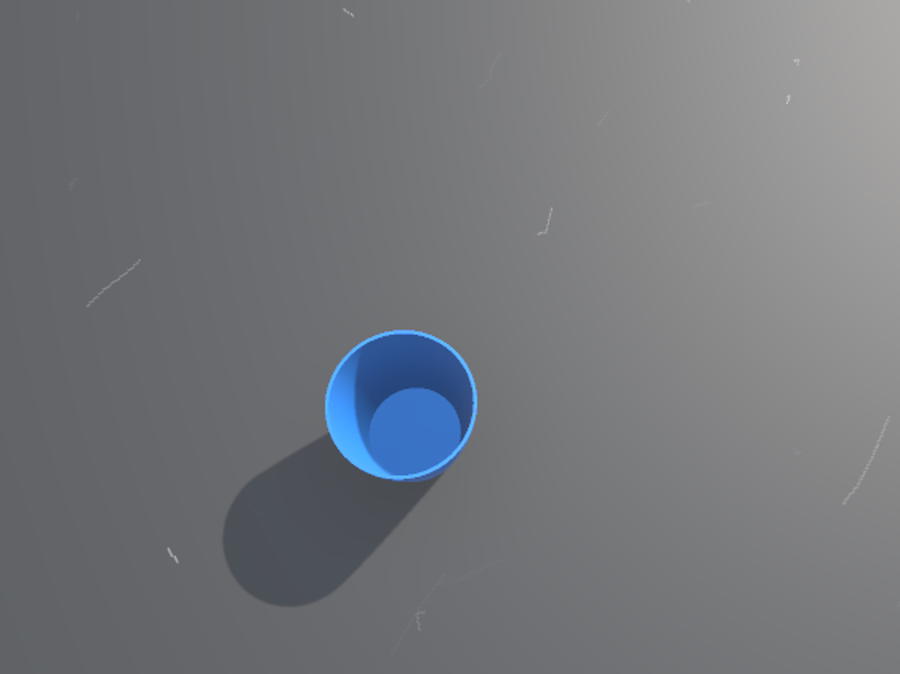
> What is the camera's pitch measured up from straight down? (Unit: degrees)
Approx. 17 deg.
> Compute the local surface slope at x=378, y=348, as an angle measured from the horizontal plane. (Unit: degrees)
Approx. 83 deg.
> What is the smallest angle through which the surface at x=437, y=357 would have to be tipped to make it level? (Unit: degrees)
Approx. 83 deg.
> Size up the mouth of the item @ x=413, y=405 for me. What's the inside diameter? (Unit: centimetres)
Approx. 4.8 cm.
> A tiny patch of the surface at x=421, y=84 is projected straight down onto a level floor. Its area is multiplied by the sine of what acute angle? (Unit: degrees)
Approx. 90 deg.
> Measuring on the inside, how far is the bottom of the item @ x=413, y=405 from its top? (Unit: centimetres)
Approx. 4.9 cm.
